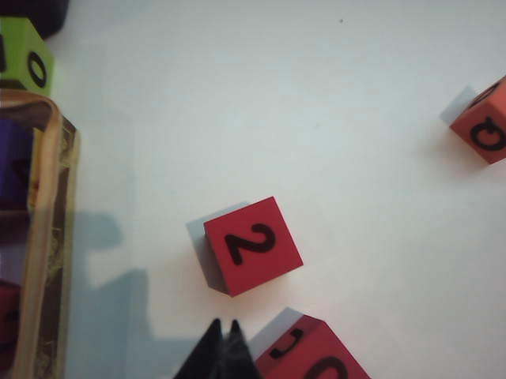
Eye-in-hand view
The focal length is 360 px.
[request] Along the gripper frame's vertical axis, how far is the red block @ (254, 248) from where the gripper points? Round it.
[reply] Down 7 cm
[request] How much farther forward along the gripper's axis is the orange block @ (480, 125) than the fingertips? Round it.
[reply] About 24 cm
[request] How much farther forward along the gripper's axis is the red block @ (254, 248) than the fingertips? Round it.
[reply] About 12 cm
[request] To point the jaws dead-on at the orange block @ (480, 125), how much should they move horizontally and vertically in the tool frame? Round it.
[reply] Right 20 cm and down 2 cm
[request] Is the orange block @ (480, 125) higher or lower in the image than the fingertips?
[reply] Higher
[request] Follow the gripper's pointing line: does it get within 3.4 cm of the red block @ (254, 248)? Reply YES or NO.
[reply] NO
